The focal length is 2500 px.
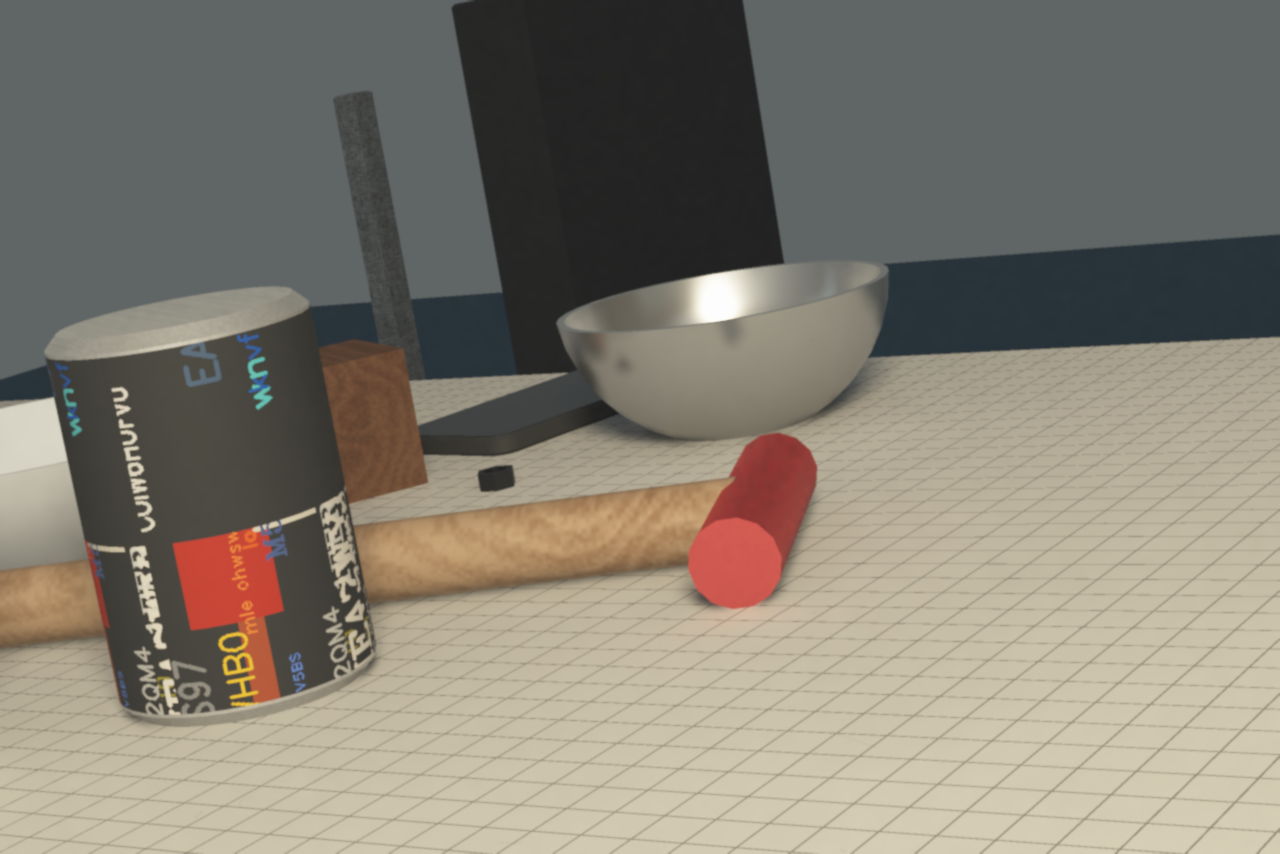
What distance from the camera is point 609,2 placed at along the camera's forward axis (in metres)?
3.31

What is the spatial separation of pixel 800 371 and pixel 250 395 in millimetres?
297

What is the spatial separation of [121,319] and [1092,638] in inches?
11.05

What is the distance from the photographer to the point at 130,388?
0.66 metres

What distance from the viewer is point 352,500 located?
3.111ft

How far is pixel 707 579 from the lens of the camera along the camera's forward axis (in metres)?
0.71

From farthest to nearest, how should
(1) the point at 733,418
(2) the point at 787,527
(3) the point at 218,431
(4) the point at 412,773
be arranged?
(1) the point at 733,418, (2) the point at 787,527, (3) the point at 218,431, (4) the point at 412,773

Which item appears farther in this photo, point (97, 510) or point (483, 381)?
point (483, 381)

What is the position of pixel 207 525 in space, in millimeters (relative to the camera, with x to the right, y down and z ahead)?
(-116, 26, 671)

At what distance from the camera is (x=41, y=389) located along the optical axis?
6215mm

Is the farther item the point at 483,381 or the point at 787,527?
the point at 483,381

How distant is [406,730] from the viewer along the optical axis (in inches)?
25.63

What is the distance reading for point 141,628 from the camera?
0.68 metres

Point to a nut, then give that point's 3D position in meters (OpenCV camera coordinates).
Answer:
[496, 478], at (-0.053, 0.019, 0.924)

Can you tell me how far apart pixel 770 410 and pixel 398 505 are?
0.14 m

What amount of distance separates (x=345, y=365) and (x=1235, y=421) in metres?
0.33

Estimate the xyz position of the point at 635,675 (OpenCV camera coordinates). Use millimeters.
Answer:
(-1, 66, 665)

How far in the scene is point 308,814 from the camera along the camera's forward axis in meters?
0.60

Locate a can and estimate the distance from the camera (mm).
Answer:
(213,505), 670 mm
